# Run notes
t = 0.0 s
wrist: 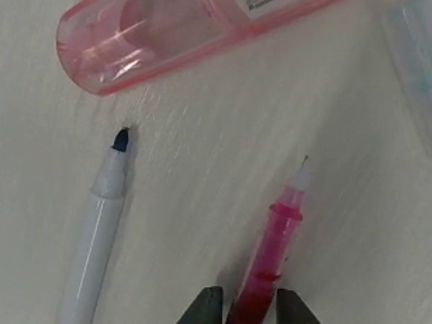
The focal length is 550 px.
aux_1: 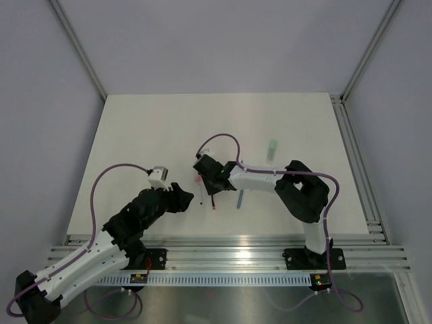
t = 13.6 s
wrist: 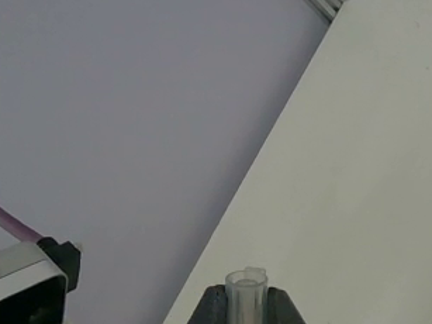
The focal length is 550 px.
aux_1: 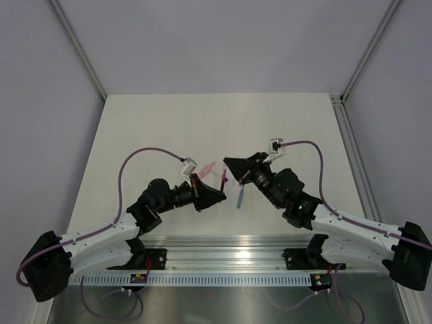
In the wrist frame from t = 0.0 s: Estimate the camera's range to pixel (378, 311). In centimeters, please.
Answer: It's 14.4 cm away.
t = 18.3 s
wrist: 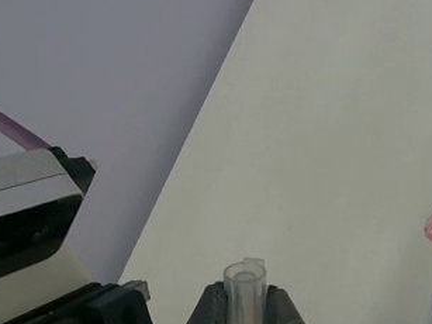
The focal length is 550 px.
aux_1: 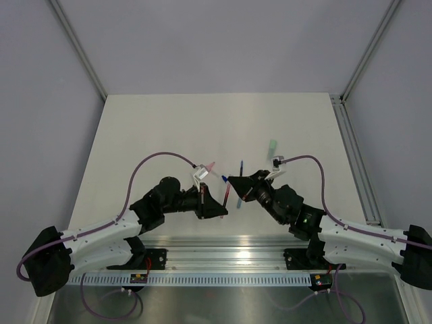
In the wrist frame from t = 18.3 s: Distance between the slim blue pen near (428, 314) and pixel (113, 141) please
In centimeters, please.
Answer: Around 53.0 cm, point to point.
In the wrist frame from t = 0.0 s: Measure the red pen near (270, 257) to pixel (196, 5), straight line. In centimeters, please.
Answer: Roughly 6.3 cm in a straight line.
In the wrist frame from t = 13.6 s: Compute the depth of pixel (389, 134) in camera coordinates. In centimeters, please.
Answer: Roughly 61.5 cm.
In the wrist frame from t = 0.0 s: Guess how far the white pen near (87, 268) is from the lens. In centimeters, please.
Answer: It's about 14.8 cm away.
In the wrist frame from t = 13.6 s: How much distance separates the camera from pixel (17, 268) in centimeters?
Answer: Somewhere near 21.0 cm.
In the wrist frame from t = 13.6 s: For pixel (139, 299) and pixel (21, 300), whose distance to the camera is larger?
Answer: Pixel (139, 299).
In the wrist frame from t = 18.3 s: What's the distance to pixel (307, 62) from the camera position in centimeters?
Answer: Somewhere near 64.0 cm.
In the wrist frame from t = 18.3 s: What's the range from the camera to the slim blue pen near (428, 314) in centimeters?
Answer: Looks like 34.8 cm.
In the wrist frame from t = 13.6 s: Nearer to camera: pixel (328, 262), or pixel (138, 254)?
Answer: Pixel (328, 262).
